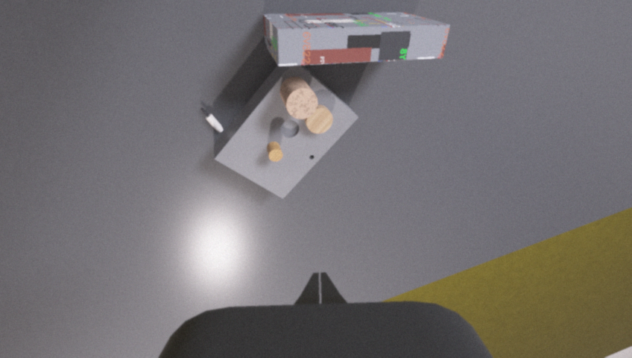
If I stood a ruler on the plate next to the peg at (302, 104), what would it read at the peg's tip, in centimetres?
5
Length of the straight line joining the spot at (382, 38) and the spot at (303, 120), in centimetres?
15
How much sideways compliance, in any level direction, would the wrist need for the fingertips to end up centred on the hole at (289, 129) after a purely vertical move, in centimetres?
8
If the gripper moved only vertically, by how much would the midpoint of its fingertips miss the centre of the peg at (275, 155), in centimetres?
9
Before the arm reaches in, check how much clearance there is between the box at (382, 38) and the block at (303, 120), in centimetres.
1
